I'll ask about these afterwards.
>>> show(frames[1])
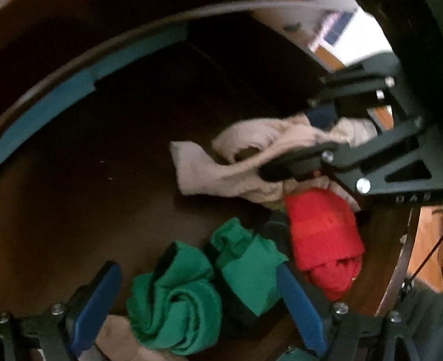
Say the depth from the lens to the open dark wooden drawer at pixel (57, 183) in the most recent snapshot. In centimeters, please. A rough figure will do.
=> The camera sees the open dark wooden drawer at pixel (57, 183) in the most recent snapshot at a depth of 13 cm.
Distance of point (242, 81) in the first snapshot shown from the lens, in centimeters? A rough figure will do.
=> By my estimate, point (242, 81) in the first snapshot shown is 21 cm from the camera.
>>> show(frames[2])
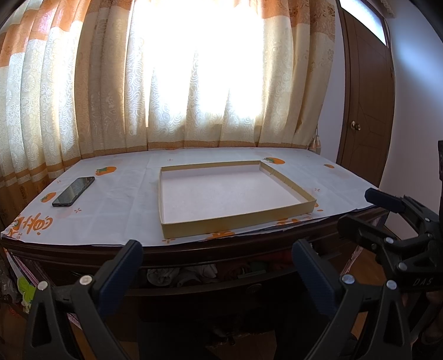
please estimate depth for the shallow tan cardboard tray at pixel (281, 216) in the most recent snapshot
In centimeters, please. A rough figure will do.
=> The distance between the lens and the shallow tan cardboard tray at pixel (281, 216) in the most recent snapshot is 31 cm.
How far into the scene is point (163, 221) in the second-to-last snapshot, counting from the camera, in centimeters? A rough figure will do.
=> Seen from the camera, point (163, 221) in the second-to-last snapshot lies at a depth of 15 cm.
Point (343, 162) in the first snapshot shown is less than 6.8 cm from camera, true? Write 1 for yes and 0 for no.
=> 0
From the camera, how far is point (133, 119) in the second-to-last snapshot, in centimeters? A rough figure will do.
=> Point (133, 119) in the second-to-last snapshot is at a depth of 17 cm.
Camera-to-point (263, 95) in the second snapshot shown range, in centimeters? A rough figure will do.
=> The depth of point (263, 95) in the second snapshot shown is 74 cm.
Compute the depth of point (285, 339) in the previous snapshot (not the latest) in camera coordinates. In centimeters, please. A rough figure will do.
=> Point (285, 339) in the previous snapshot (not the latest) has a depth from the camera of 13 cm.
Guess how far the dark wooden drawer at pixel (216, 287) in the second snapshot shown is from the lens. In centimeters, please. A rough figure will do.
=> Relative to the camera, the dark wooden drawer at pixel (216, 287) in the second snapshot shown sits at a depth of 25 cm.
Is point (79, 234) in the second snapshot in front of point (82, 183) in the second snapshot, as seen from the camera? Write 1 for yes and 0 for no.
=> 1
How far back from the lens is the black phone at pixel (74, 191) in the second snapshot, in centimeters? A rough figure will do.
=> By my estimate, the black phone at pixel (74, 191) in the second snapshot is 36 cm from the camera.
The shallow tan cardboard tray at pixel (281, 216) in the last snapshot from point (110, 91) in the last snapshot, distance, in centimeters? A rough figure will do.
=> Point (110, 91) in the last snapshot lies at a distance from the shallow tan cardboard tray at pixel (281, 216) in the last snapshot of about 72 cm.
